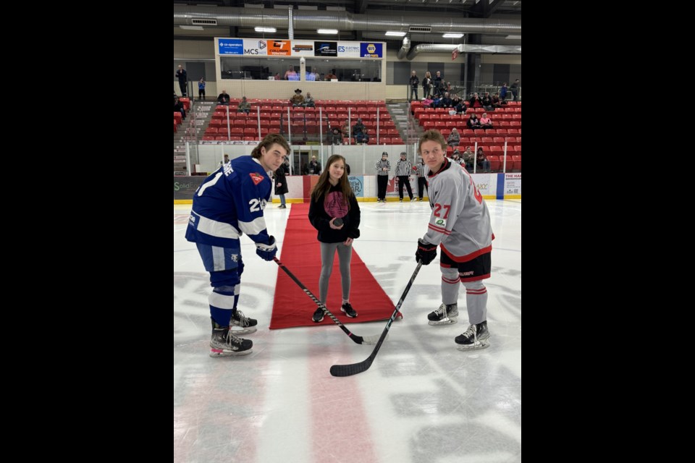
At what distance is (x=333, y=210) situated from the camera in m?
3.05

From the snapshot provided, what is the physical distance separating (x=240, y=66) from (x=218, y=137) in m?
5.66

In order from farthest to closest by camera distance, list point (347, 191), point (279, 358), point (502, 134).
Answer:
point (502, 134) → point (347, 191) → point (279, 358)

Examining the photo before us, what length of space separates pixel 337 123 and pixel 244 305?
385 inches

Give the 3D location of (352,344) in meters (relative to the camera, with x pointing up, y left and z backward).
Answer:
(-0.75, -0.03, -2.71)

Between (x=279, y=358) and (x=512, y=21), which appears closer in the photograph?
(x=279, y=358)

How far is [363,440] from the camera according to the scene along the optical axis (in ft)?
5.60

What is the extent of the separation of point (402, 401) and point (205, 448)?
3.01ft

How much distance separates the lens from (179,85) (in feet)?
51.8

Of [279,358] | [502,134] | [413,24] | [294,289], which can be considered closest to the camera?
[279,358]

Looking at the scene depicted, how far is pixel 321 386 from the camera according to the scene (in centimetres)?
216

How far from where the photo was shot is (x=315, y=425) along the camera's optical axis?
1.81 meters

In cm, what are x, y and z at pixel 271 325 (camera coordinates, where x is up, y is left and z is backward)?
(-69, 56, -298)

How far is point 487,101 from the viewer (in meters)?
16.5

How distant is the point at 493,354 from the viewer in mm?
2531

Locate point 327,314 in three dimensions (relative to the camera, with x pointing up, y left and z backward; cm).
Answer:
(-61, 15, -299)

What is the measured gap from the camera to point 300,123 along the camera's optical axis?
39.7 feet

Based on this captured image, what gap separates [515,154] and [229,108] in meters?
9.20

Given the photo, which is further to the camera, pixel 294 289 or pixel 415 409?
pixel 294 289

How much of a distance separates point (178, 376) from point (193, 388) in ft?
0.59

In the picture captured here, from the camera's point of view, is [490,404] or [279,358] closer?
[490,404]

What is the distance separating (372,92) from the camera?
1741 cm

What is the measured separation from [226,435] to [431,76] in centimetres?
2053
